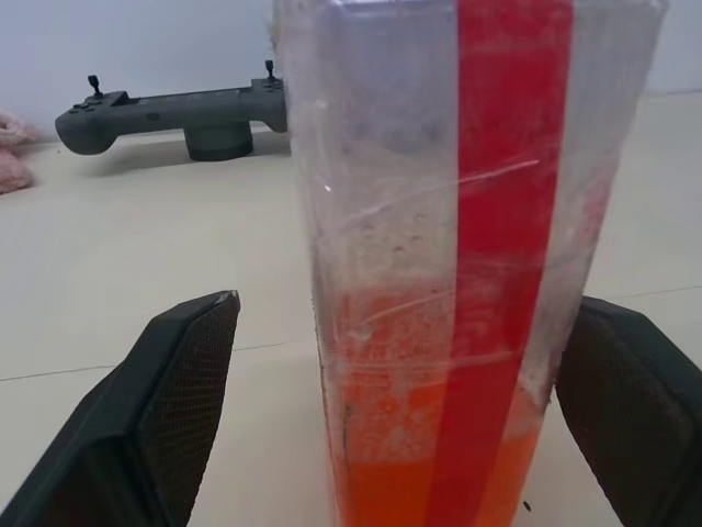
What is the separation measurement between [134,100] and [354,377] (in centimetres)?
47.7

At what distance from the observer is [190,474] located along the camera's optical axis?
2.73 inches

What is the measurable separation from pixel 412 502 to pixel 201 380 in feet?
0.144

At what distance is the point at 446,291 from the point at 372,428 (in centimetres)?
2.6

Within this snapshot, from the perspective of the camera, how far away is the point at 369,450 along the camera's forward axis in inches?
2.84

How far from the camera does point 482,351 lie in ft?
0.210

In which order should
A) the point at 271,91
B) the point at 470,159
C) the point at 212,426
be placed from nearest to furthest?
the point at 470,159 → the point at 212,426 → the point at 271,91

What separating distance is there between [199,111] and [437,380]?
0.411 m

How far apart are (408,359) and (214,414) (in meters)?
0.041

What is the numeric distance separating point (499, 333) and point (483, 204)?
20mm

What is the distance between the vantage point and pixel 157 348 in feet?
0.223

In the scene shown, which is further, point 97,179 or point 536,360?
point 97,179

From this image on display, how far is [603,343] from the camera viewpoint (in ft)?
0.238

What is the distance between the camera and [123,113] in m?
0.398

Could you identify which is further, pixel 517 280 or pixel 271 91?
pixel 271 91

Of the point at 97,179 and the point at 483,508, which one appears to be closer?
the point at 483,508

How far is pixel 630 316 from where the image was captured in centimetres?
7.4

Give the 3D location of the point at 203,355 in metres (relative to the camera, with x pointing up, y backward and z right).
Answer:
(-0.016, -0.077, -0.026)

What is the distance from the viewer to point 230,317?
0.095 metres

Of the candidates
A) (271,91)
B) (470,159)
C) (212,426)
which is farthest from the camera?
(271,91)

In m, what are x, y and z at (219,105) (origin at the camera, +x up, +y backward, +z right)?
(0.150, -0.409, -0.125)

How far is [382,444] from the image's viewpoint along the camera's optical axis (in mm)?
71

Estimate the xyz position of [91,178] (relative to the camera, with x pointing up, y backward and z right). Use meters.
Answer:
(0.084, -0.419, -0.254)
